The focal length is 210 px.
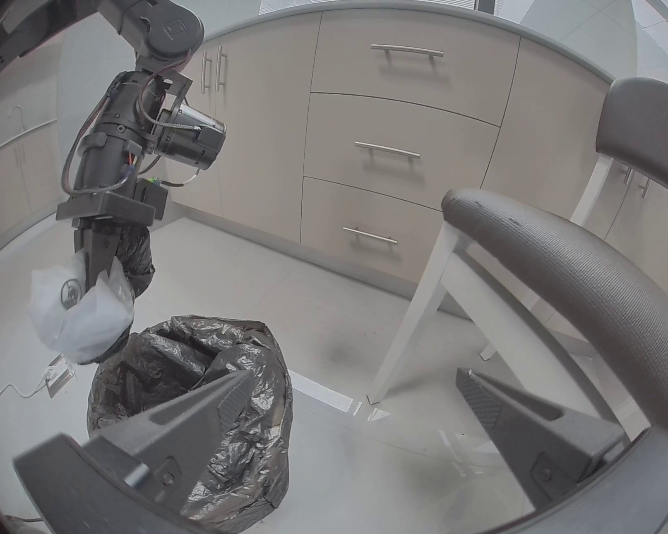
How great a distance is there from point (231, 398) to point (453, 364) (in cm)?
60.5

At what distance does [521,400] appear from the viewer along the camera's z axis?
0.047 m

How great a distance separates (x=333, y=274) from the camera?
777mm

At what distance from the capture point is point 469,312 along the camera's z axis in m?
0.176

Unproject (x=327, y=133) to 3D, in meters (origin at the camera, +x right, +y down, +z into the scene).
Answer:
(-0.019, -0.333, 0.485)

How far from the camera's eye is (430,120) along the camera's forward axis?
0.376 metres

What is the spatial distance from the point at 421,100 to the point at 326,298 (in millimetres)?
587

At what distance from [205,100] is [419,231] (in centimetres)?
83.1

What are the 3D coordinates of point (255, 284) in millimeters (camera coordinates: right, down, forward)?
(-258, 58, 691)

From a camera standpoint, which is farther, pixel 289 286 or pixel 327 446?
pixel 289 286

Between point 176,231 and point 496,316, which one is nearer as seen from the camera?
point 496,316

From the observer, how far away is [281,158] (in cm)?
57.5

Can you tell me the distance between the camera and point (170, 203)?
92.8 centimetres

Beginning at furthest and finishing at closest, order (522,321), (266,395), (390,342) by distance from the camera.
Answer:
(390,342)
(266,395)
(522,321)

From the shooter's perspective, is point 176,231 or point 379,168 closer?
point 379,168

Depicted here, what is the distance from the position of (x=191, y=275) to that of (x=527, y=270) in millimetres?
852

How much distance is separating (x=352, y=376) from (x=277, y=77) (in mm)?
785

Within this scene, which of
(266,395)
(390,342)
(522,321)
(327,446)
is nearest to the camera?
(522,321)

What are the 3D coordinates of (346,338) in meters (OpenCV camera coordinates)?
(0.033, 0.191, 0.559)

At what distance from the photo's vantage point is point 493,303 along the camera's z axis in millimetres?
145

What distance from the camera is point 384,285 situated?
72.5cm

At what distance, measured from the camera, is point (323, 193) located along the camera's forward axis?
0.580 m

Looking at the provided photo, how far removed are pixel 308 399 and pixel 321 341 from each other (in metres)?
0.156
